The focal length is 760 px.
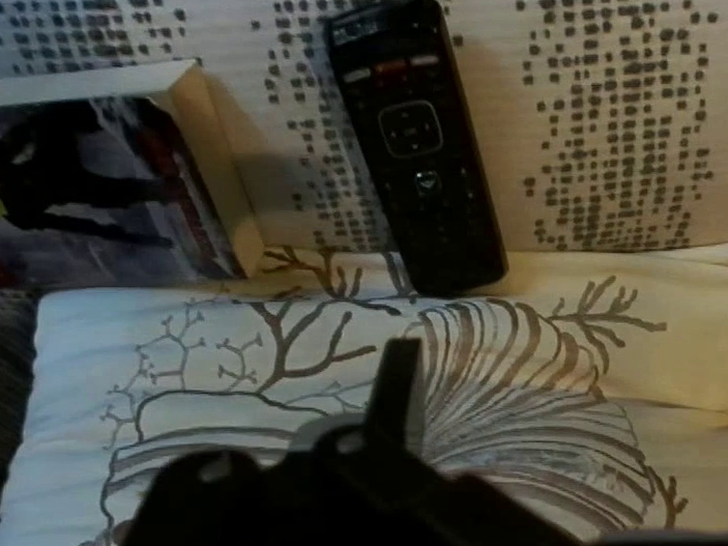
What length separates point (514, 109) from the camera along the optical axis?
360 mm

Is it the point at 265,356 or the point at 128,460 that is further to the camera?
the point at 265,356

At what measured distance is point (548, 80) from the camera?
352mm

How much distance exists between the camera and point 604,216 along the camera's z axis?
0.39 m

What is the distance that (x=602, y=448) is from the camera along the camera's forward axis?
0.35 metres

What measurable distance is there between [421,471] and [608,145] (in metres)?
0.30

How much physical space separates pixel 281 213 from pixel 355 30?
4.45 inches

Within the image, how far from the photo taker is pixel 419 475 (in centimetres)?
10.1

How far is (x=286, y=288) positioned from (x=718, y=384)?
243 mm

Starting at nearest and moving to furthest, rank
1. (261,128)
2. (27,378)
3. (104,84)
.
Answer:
1. (104,84)
2. (261,128)
3. (27,378)

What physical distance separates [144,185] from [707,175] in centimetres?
27.8

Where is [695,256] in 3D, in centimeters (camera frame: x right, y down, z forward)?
(18.5, -0.9, 40.2)

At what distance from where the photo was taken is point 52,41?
1.221ft

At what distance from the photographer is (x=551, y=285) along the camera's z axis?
40.6cm

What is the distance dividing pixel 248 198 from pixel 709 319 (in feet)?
0.84

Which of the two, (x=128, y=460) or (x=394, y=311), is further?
(x=394, y=311)

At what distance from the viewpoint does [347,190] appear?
0.40 metres

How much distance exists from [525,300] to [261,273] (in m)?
0.14

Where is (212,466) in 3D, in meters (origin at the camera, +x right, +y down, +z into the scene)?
(-0.021, 0.027, 0.110)

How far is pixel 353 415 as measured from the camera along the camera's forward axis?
0.36 meters

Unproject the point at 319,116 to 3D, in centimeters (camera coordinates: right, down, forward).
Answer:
(-2.0, -7.5, 37.2)

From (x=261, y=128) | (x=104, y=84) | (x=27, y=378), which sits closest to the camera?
(x=104, y=84)
